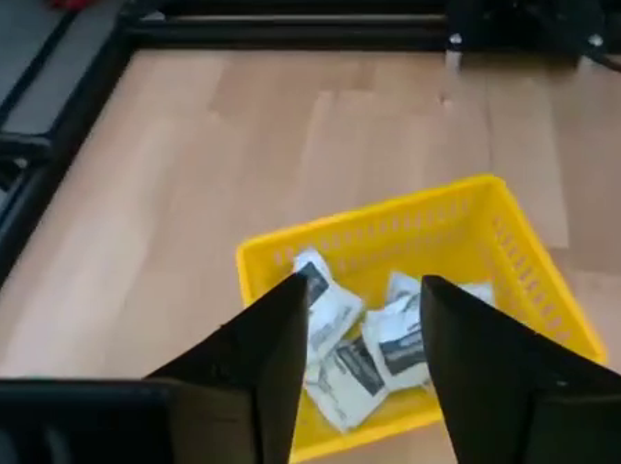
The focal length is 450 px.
1. For a robot that picked up the yellow bin at (451,231), which way would it carry it to reach the white packet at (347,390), left or right in the frame?
Left
2. Image-space vertical direction needed to move the yellow bin at (451,231) onto the white packet: up or down?
Down
